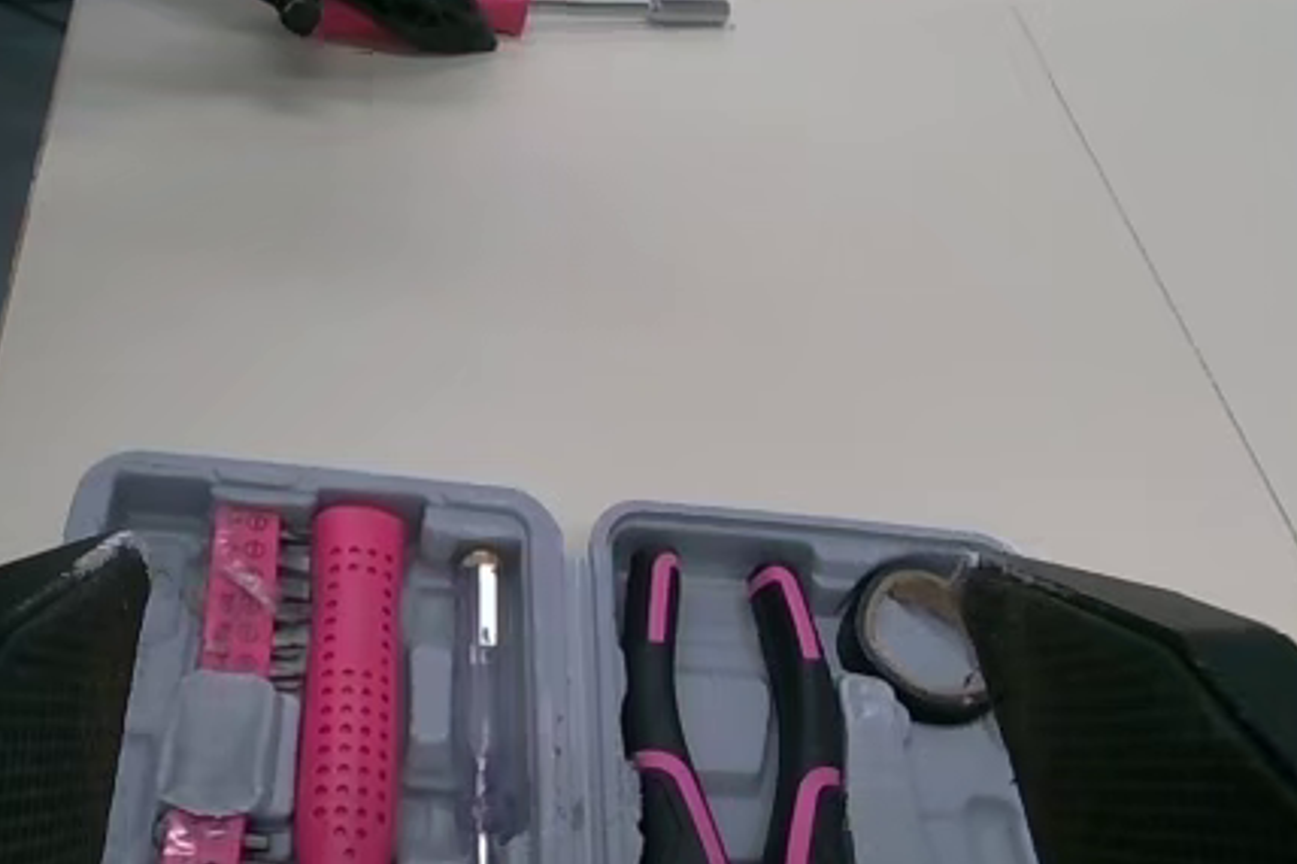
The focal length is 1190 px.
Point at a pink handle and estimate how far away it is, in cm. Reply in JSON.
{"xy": [343, 768], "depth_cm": 25.5}
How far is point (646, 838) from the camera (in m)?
0.258
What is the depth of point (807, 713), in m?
0.279
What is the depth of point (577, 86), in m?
0.441
